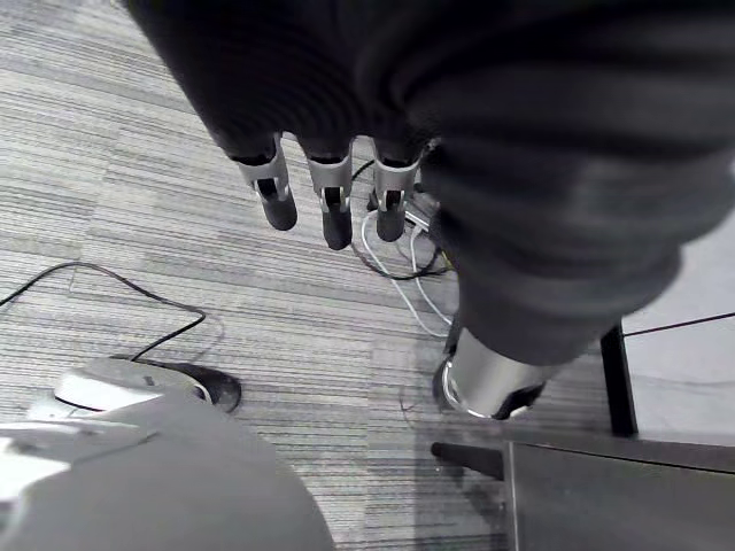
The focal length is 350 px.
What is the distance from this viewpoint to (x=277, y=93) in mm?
65

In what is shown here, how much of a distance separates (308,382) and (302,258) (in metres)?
0.227

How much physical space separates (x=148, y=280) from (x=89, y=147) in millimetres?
266

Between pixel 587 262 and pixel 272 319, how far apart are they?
0.591m

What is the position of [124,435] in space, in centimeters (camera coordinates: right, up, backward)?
(-10.4, -6.1, -14.2)

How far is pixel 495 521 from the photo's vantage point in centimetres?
60.7

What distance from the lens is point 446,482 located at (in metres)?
0.600

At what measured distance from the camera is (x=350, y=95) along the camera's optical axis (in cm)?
6.4

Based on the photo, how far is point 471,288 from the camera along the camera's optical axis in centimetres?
7.8

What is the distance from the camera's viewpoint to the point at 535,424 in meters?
0.687

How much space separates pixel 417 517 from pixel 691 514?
1.415ft

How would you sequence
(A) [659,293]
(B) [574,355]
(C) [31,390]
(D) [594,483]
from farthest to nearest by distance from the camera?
(C) [31,390]
(D) [594,483]
(B) [574,355]
(A) [659,293]

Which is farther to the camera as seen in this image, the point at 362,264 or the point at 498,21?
the point at 362,264

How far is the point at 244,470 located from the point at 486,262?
13.1cm

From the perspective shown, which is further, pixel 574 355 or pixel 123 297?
pixel 123 297

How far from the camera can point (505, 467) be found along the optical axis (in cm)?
40.4

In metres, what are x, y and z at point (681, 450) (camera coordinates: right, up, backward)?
(0.217, -0.117, -0.245)

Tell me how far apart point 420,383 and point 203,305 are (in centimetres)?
40.4

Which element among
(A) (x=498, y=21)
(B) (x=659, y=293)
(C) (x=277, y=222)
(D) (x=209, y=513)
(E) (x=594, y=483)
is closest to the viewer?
(A) (x=498, y=21)

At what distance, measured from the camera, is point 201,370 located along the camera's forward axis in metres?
0.539

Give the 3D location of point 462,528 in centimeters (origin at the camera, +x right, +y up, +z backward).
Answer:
(14.3, -40.9, -58.5)

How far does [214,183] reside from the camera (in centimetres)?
64.7

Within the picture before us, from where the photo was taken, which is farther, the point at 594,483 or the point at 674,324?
the point at 674,324
